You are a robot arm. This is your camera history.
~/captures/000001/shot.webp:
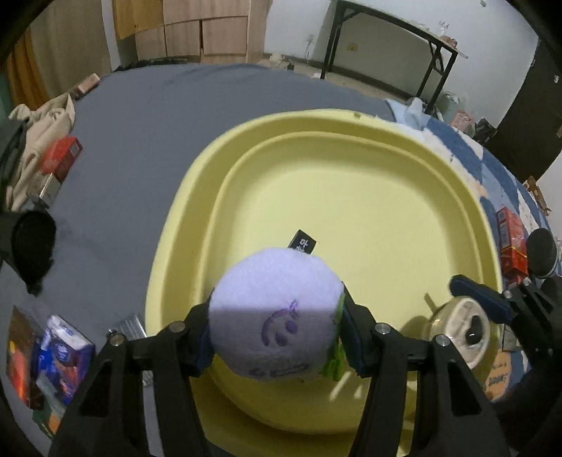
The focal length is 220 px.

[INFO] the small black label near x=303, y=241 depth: 14.1cm
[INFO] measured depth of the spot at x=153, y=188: 15.3cm
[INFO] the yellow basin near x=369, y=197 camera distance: 16.0cm
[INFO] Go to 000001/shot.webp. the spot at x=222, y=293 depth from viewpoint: 8.7cm
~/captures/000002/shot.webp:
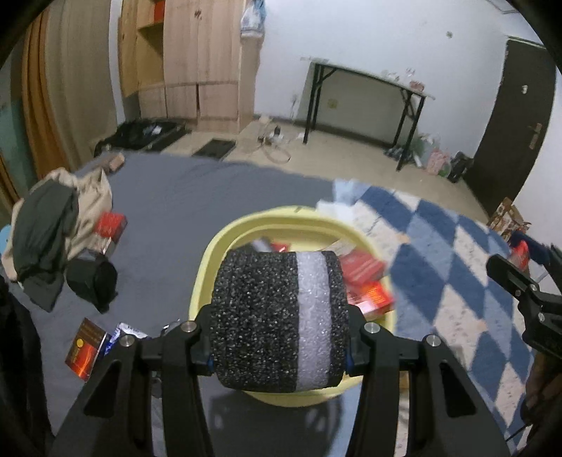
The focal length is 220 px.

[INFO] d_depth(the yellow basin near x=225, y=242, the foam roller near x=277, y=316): 22.6cm
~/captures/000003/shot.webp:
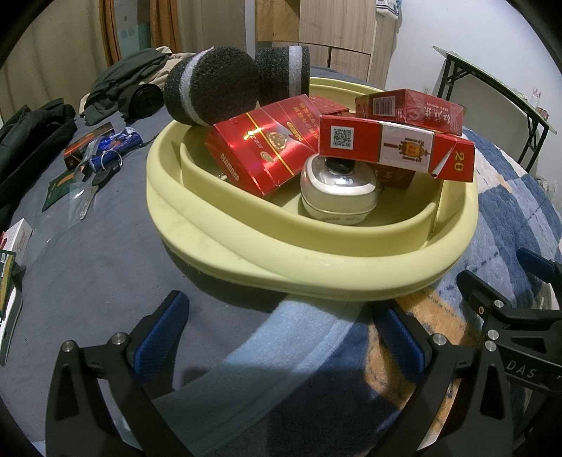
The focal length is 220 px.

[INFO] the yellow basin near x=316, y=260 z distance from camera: 6.8cm
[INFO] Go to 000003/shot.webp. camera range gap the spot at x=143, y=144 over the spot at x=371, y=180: 9.3cm
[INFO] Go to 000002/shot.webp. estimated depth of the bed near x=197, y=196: 38.7cm
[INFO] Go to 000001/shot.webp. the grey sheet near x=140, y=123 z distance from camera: 18.7cm
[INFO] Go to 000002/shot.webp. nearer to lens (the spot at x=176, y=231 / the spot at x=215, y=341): the spot at x=215, y=341
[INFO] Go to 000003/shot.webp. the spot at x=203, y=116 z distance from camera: 11.9cm
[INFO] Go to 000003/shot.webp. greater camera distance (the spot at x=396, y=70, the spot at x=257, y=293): the spot at x=396, y=70
